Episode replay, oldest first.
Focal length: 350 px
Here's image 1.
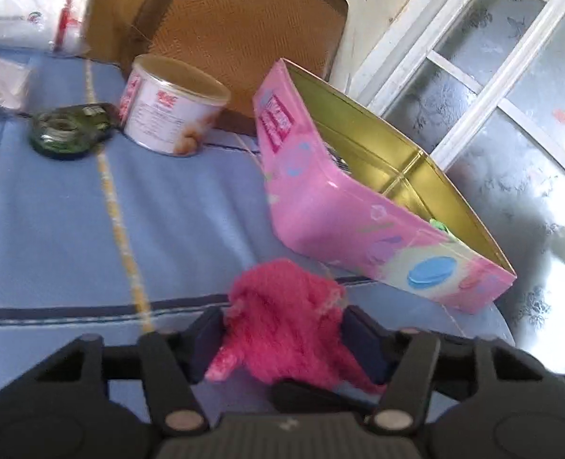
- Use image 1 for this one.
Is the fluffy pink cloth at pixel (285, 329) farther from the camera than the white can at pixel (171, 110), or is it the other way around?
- The white can
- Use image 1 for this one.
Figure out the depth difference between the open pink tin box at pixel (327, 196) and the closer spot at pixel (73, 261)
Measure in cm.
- About 8.4 centimetres
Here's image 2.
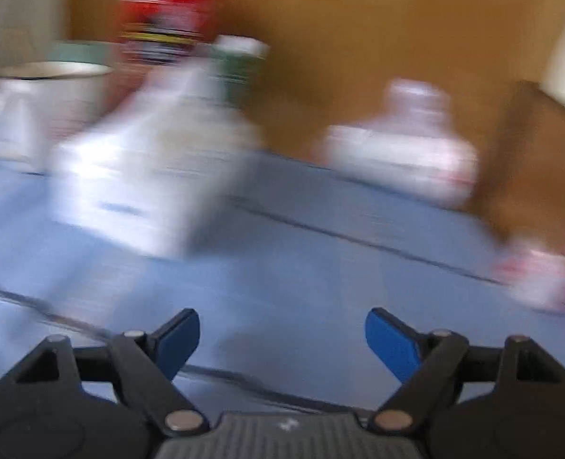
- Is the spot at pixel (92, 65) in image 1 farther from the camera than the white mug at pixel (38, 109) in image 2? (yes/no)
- Yes
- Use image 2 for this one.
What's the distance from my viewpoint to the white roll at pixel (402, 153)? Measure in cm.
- About 39.7 centimetres
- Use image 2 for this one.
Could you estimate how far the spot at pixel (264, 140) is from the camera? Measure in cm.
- About 49.4 centimetres
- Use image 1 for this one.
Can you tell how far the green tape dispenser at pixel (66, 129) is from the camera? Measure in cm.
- About 19.3 centimetres
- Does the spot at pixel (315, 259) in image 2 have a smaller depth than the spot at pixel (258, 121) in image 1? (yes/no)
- Yes
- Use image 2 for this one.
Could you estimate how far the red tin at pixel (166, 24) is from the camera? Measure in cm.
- About 30.1 centimetres
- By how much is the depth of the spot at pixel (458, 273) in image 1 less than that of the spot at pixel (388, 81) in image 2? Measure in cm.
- 13.6 centimetres
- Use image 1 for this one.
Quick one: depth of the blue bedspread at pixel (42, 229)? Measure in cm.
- About 14.9 centimetres
